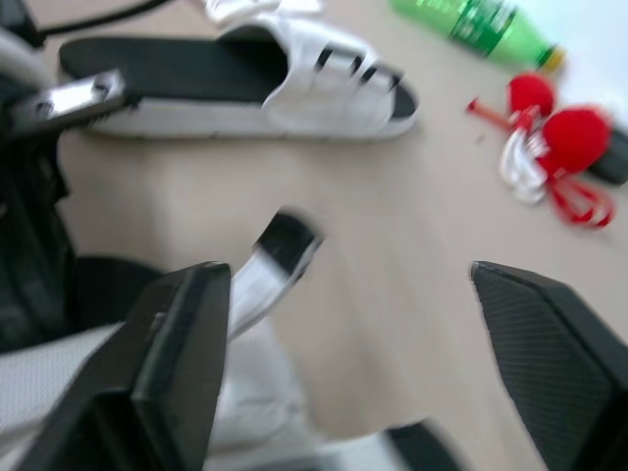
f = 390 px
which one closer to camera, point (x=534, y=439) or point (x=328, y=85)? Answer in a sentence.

Checking point (x=534, y=439) against point (x=328, y=85), the one with less depth is point (x=534, y=439).

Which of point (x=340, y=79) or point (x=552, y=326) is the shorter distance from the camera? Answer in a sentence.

Weighing point (x=340, y=79) against point (x=552, y=326) for camera distance, the nearer is point (x=552, y=326).

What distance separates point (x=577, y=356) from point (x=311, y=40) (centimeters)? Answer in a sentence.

The real-world distance between point (x=577, y=356) and point (x=311, y=40) is approximately 22 cm.

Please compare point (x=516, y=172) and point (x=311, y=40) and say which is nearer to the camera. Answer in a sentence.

Of point (x=516, y=172) and point (x=311, y=40), the shallower in depth is point (x=311, y=40).

